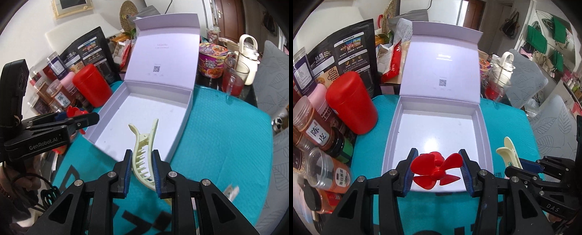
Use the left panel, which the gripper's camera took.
The z-distance from the camera to the noodle cup at (212, 59) is 26.9 cm.
Measured from the camera, the teal mat at (225, 137) is 21.0 cm away.
Between the spot at (207, 101) and the spot at (128, 168), the one that comes first in depth is the spot at (128, 168).
Of the spot at (183, 73) and the spot at (94, 187), the camera is closer to the spot at (94, 187).
Along the camera's viewing axis, the spot at (98, 52) is 33.7 cm out.
The image puts the spot at (164, 136) at a depth of 26.6 cm.
